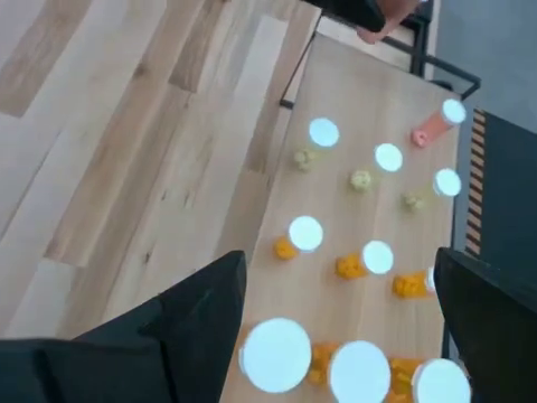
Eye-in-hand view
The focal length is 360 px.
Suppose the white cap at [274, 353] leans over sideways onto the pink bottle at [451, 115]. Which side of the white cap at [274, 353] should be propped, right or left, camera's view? Right
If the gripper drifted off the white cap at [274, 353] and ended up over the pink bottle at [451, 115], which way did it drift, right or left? Right
